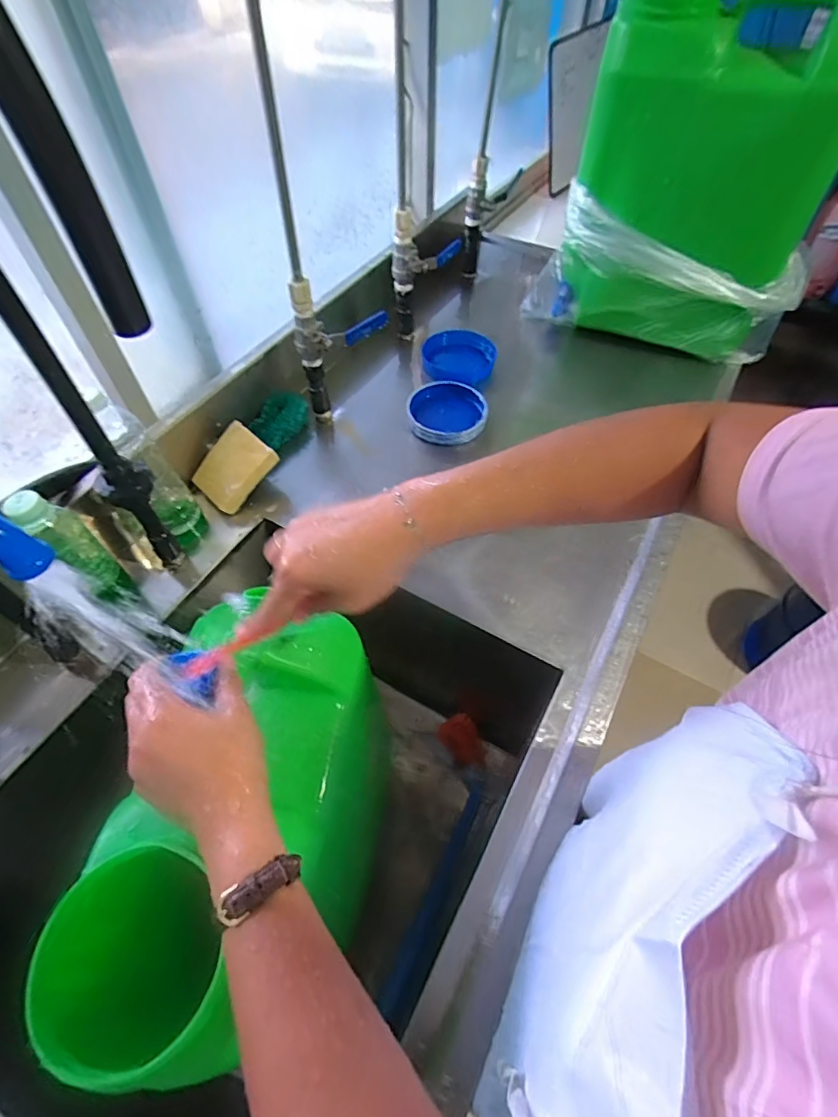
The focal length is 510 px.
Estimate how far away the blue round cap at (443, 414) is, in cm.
77.3
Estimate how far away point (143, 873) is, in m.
0.32
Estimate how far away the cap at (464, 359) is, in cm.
85.4
